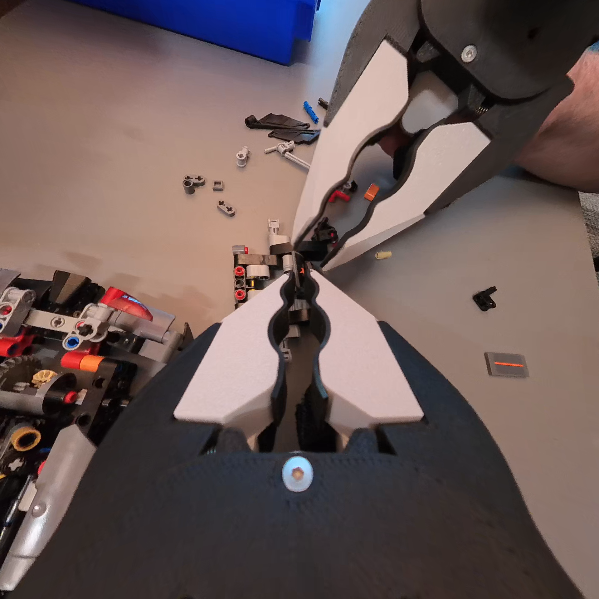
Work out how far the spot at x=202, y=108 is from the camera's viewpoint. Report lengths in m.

0.223 m.

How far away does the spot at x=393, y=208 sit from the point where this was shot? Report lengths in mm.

133 mm.

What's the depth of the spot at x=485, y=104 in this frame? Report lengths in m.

0.119 m.

